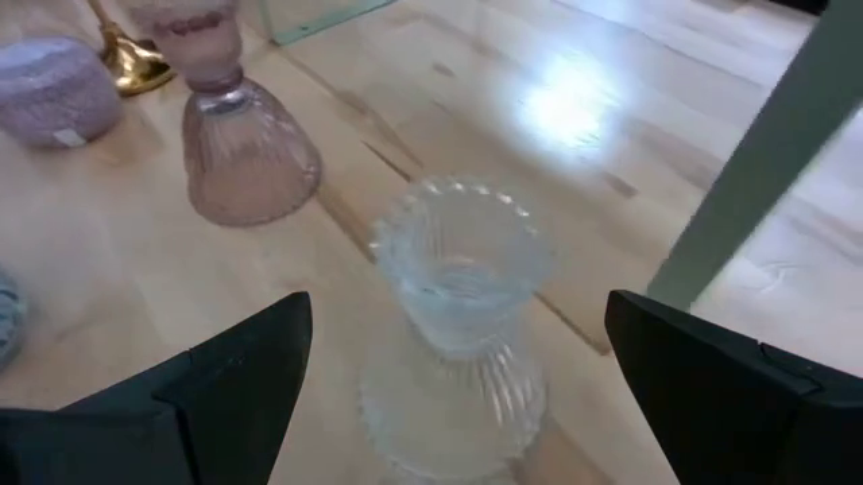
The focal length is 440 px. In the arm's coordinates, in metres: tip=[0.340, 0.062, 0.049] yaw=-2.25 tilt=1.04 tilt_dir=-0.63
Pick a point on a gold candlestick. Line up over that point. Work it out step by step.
Gold candlestick: pixel (139, 68)
Going straight down, the gripper lands at: (472, 402)
Error right in the picture ≈ -0.202 m
Error up in the picture ≈ 0.209 m
Picture right, in the arm's axes = (cos(yaw), sin(yaw)) = (cos(-2.25), sin(-2.25)) = (-0.628, -0.778)
Picture up, in the arm's axes = (-sin(yaw), cos(yaw)) = (0.778, -0.628)
Move = error right × picture right + error up × picture up = -0.202 × (-0.628, -0.778) + 0.209 × (0.778, -0.628) = (0.289, 0.026) m
New position = tip + move = (0.340, 0.062) + (0.289, 0.026) = (0.629, 0.088) m
Distance to move = √(0.289² + 0.026²) = 0.290 m
Already lined up (within 0.02 m)? 0.290 ≥ 0.02, so no
